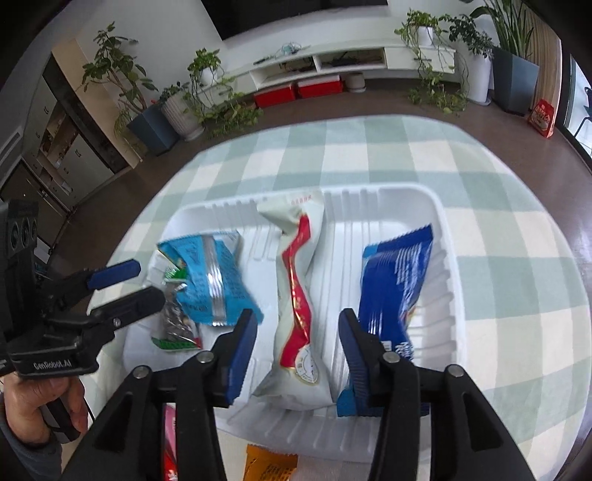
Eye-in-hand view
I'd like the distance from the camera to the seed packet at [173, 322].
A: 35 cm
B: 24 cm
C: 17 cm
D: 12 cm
C: 17 cm
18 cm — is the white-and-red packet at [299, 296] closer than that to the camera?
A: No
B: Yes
B: Yes
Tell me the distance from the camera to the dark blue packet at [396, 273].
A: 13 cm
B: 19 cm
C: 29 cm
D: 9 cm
A: 13 cm
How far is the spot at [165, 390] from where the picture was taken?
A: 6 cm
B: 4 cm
A: 6 cm
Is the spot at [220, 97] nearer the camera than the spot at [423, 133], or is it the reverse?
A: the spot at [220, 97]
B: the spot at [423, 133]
B: the spot at [423, 133]
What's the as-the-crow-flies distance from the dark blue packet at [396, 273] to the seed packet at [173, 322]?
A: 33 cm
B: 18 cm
B: 18 cm
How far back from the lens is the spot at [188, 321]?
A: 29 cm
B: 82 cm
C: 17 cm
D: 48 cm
C: 17 cm
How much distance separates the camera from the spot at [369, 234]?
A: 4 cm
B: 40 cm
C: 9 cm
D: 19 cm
D: 19 cm
